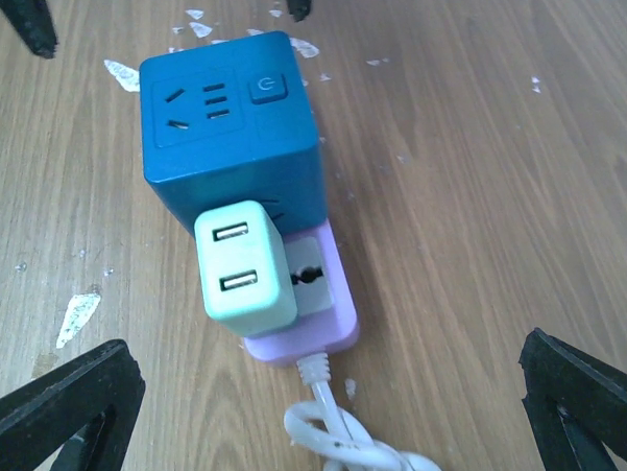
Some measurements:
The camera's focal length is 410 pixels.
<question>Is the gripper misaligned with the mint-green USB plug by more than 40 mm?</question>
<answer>no</answer>
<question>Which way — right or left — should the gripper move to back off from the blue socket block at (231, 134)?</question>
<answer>right</answer>
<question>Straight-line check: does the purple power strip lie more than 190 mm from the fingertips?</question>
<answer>no</answer>
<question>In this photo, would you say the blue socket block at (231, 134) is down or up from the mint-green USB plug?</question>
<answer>up</answer>
